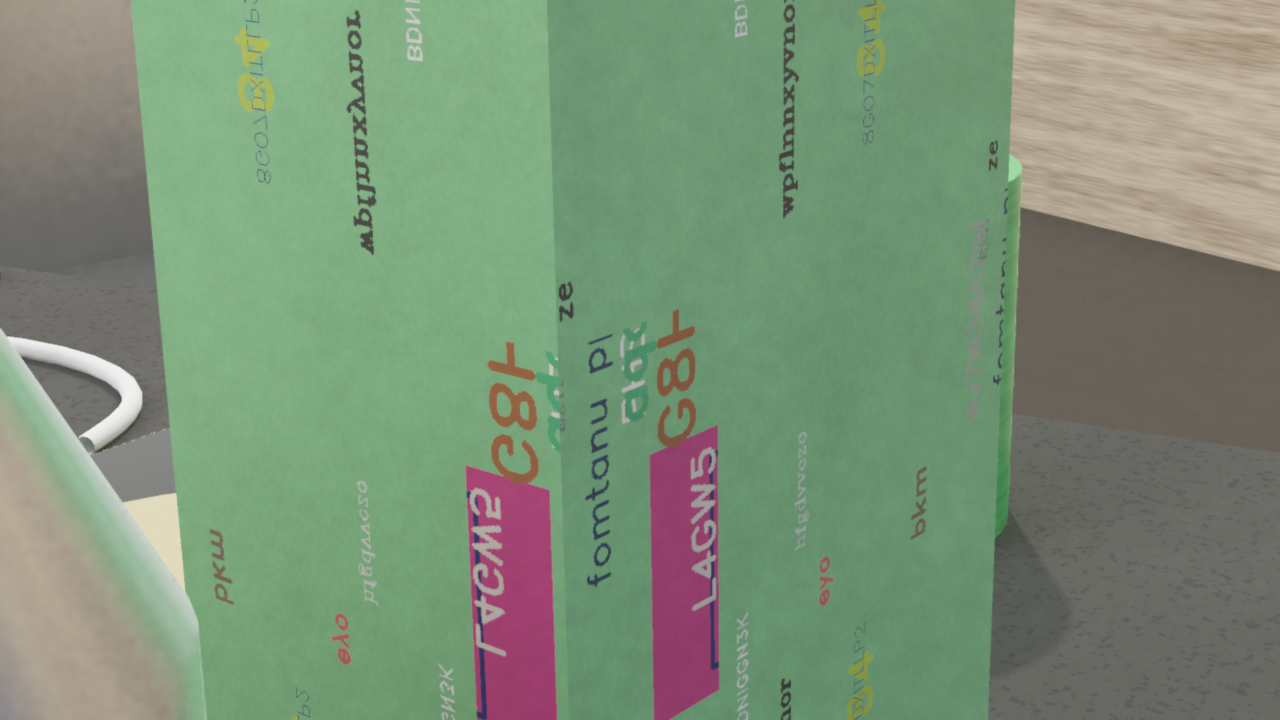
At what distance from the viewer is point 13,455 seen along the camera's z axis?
0.461 ft

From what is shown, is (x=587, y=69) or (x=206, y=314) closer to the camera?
(x=587, y=69)

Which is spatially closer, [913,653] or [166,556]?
[913,653]

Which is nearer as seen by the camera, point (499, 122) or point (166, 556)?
point (499, 122)

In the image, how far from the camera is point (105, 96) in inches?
124.55

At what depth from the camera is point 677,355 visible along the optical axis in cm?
22.8

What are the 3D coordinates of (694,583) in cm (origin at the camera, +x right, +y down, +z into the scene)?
(0.6, 2.6, 23.9)

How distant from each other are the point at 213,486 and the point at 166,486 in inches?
8.08

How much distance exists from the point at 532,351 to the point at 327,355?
0.033 m

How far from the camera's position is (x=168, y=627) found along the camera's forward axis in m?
0.150

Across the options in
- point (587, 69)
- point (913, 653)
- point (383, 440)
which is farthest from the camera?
point (913, 653)

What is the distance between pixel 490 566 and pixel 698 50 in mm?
60

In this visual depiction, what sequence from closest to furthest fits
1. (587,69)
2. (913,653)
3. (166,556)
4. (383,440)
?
(587,69) → (383,440) → (913,653) → (166,556)

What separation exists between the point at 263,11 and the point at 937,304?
0.315 feet

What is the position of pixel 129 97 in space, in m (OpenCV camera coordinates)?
(-0.788, -0.405, 3.187)

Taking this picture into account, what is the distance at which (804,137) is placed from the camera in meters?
0.239

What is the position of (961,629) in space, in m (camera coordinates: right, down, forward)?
(0.045, 0.038, 0.292)

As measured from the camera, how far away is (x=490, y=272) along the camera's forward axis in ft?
0.706

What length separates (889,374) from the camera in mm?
264

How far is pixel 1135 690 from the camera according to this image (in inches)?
14.65

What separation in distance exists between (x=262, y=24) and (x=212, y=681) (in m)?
0.089

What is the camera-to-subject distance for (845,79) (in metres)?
0.244

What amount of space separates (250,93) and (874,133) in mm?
75
